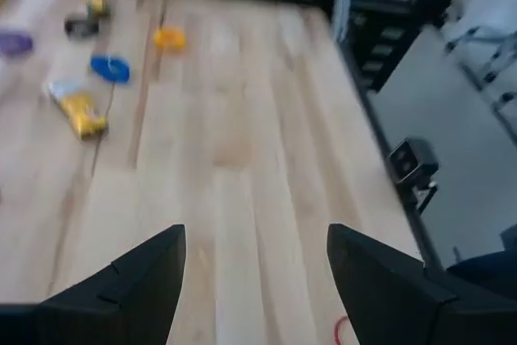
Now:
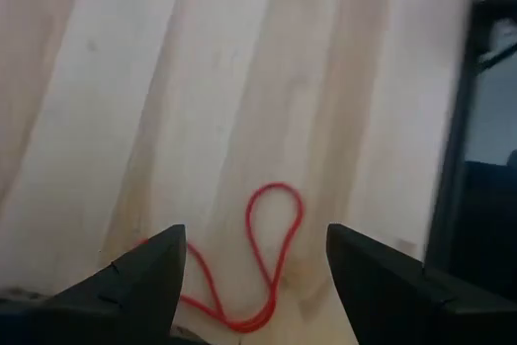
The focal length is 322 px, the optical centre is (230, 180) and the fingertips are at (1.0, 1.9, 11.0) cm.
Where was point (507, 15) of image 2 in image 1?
[414, 184]
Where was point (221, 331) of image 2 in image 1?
out of view
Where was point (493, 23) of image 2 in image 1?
[411, 189]
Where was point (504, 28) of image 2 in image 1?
[417, 191]
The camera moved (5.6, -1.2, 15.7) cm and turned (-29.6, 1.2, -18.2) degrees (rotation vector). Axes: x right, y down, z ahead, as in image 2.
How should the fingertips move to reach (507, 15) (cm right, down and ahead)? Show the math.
In image 1: (414, 184)
Lens distortion: small
Corrected for the turn = (414, 184) rotated by (29.6, -1.2, 18.2) degrees = (437, 73)
Disparity in x = 437 - 507 = -70 px
Pixels from centre = 437 - 230 = 207 px
Depth = (focal length * move right - pixels from centre * move ahead) / disparity = (322 * 5.6 - 207 * 15.7) / (-70) = (1803.2 - 3249.9) / (-70) = -1446.7 / (-70) = 20.7 cm
Right of the camera: about 18.1 cm
Down from the camera: about -10.7 cm
Offset = (right, down, depth) - fingertips = (18.1, -10.7, 20.7) - (1.0, 1.9, 11.0) = (17.1, -12.6, 9.7) cm
Is that point where the fingertips would close? no
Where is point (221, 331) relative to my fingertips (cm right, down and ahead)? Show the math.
In image 1: out of view, so can't triangulate
Depth by eye: about 15.9 cm
Right of the camera = (x - centre x) * depth / focal length = (221 - 230) * 15.9 / 322 = -0.4 cm
Down from the camera = (y - centre y) * depth / focal length = (331 - 180) * 15.9 / 322 = 7.5 cm
Offset = (right, down, depth) - fingertips = (-0.4, 7.5, 15.9) - (1.0, 1.9, 11.0) = (-1.4, 5.6, 4.9) cm
Is that point where the fingertips would close? no
